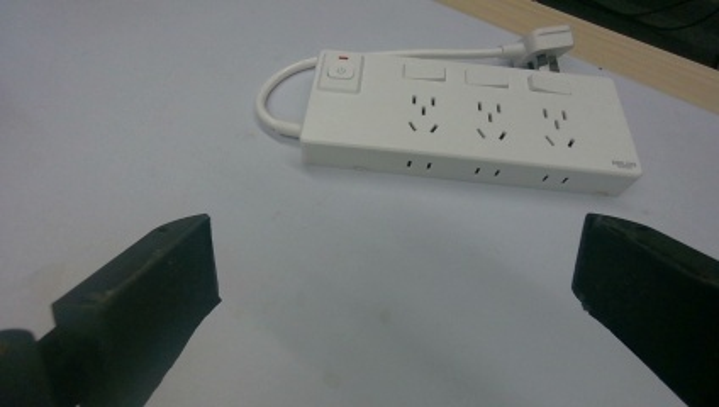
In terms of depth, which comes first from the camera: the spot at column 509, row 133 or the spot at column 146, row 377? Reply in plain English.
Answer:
That's the spot at column 146, row 377.
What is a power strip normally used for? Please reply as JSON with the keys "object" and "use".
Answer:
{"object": "power strip", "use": "supplying electricity to several devices from one wall outlet"}
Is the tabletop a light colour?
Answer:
Yes, the tabletop is a pale, whitish colour.
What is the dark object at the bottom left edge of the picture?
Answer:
It looks like one of the dark fingers of the gripper.
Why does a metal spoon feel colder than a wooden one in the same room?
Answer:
Metal conducts heat away from your hand faster than wood does, so it feels colder.
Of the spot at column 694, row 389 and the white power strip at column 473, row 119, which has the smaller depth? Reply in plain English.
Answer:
It's the spot at column 694, row 389.
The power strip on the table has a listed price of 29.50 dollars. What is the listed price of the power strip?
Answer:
The listed price of the power strip is 29.50 dollars.
